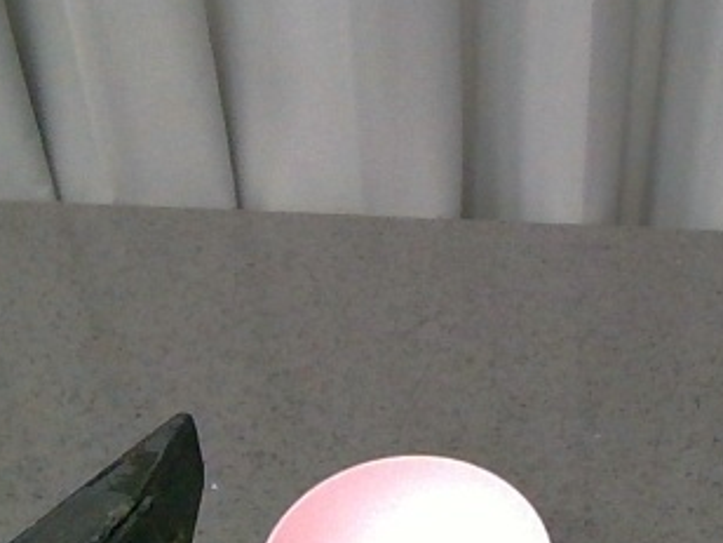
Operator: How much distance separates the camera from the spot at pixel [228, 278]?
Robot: Approximately 66.8 cm
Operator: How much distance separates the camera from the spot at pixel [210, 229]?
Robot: Approximately 72.5 cm
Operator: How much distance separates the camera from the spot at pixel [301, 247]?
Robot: Approximately 69.4 cm
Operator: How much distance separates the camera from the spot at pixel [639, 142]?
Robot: Approximately 70.0 cm
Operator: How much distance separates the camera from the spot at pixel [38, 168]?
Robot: Approximately 76.8 cm
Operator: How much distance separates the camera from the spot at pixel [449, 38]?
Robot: Approximately 65.4 cm
